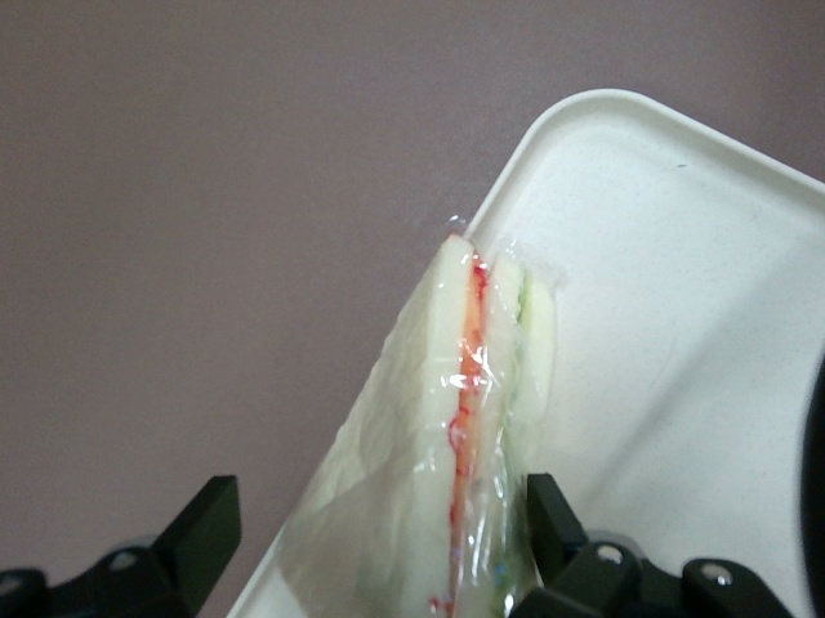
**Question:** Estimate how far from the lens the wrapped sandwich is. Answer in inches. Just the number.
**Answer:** 5

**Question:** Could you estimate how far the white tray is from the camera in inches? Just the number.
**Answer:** 8

